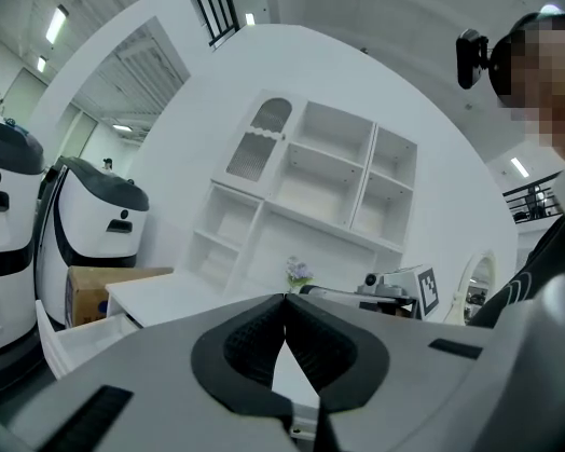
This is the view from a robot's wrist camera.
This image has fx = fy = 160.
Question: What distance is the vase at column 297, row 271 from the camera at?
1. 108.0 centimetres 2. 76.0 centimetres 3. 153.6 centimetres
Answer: 2. 76.0 centimetres

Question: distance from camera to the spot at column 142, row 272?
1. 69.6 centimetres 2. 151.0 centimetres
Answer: 1. 69.6 centimetres

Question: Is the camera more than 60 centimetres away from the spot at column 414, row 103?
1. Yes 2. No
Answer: 1. Yes

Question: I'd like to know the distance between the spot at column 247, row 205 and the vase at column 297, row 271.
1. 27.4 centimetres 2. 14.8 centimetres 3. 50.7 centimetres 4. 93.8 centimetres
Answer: 3. 50.7 centimetres

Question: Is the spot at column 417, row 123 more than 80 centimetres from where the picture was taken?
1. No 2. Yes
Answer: 2. Yes

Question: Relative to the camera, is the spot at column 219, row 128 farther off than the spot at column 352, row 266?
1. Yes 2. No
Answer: 1. Yes

